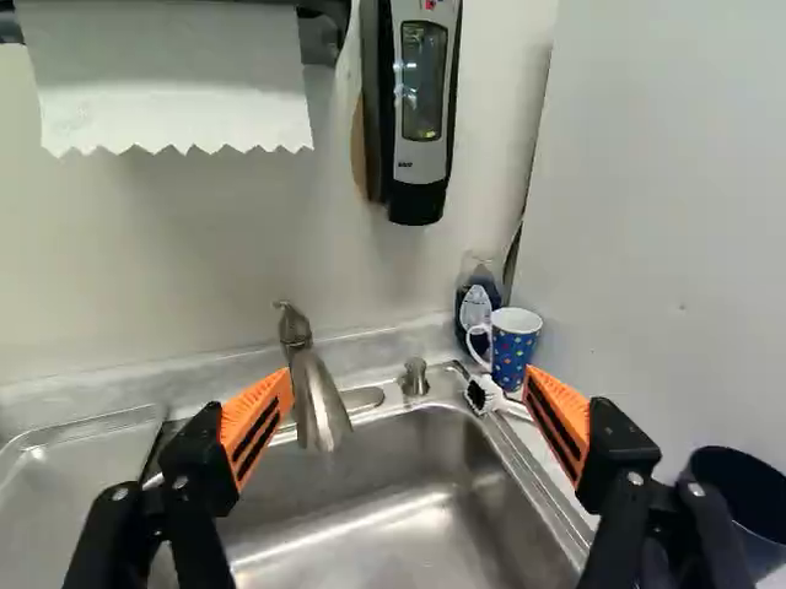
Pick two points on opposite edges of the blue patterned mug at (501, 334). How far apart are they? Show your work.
Actual size: about 12.7 cm
Endpoints: (490, 371), (511, 307)
Size in the image = sqrt((511 - 490)^2 + (371 - 307)^2) = 67 px
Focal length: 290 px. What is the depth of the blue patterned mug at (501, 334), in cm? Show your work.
Depth = focal length * actual size / size in the image = 290 * 12.7 / 67 = 55.0 cm
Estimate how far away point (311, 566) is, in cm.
49.0
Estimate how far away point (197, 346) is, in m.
0.514
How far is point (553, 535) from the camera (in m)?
0.352
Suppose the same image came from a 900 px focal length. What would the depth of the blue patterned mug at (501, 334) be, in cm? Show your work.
Depth = focal length * actual size / size in the image = 900 * 12.7 / 67 = 170.6 cm
